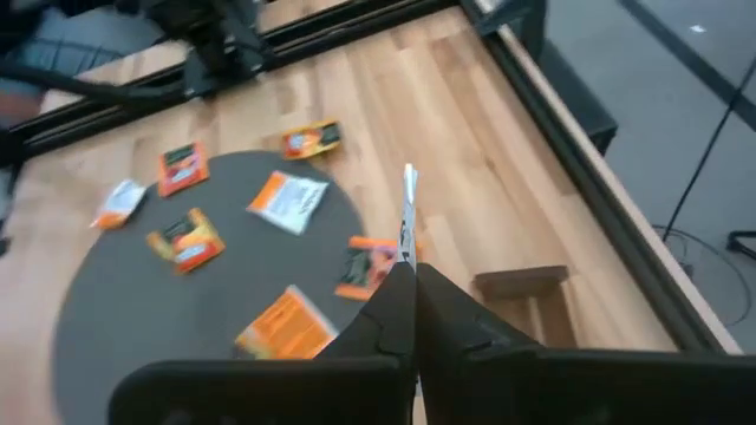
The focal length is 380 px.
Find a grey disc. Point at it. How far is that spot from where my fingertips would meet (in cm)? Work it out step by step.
Where the fingertips would meet: pixel (411, 279), depth ~ 10.9 cm
Grey disc: pixel (145, 314), depth ~ 42.0 cm
Ahead = object depth - fingertip depth = 42.0 - 10.9 = 31.1 cm
Right of the fingertips ~ -26.3 cm
Down from the fingertips ~ 9.2 cm
Total distance = sqrt(ahead**2 + right**2 + down**2) = sqrt(31.1**2 + (-26.3)**2 + 9.2**2) = 41.8 cm
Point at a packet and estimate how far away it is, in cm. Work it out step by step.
Pixel: (285, 204)
Opposite edges: (273, 223), (297, 178)
Apparent size = sqrt((297 - 273)**2 + (223 - 178)**2) = 51 px
Physical size ~ 6.3 cm
Distance from the camera = focal length * physical size / apparent size = 380 * 6.3 / 51 = 46.9 cm
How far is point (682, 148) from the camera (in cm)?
124.1
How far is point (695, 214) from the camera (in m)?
1.132
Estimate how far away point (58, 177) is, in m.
0.572
